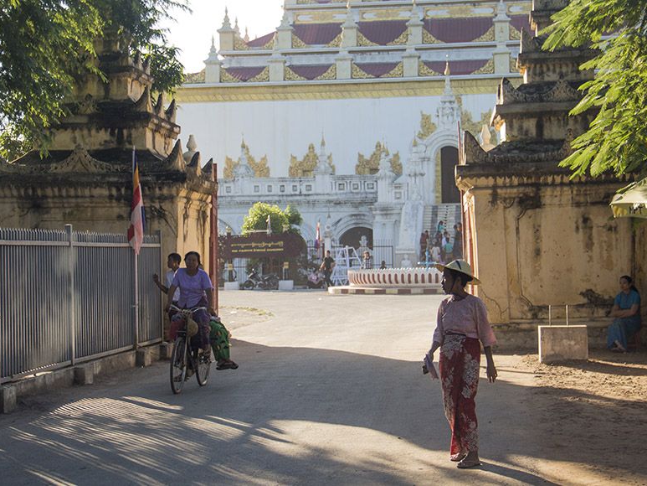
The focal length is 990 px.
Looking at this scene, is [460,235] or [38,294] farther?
[460,235]

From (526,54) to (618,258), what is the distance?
371 cm

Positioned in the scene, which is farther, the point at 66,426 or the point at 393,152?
the point at 393,152

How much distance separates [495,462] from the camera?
6752 millimetres

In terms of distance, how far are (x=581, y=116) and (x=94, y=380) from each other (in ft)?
26.6

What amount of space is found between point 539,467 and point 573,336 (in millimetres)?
5696

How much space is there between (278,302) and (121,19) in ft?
40.0

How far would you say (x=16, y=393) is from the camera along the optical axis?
9.64 m

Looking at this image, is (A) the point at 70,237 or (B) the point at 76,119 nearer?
(A) the point at 70,237

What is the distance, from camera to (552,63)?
15559 mm

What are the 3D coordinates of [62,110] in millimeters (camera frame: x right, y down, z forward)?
(-3947, -2005, 14901)

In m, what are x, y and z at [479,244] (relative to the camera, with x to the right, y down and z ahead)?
(2.23, 0.02, 14.16)

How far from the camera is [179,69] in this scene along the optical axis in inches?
865

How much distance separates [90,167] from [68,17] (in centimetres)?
228

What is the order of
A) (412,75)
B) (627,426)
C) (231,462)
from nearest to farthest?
(231,462) < (627,426) < (412,75)

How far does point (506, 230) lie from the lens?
14.1m

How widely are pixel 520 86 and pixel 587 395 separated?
23.5 feet

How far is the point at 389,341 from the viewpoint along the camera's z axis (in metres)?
15.9

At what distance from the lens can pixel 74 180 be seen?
14.5 meters

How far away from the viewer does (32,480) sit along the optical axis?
20.9ft

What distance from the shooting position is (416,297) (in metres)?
30.1

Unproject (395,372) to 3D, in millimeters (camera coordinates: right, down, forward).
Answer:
(859, 1543, 11767)

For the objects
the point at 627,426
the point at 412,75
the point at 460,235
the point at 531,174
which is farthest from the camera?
the point at 412,75
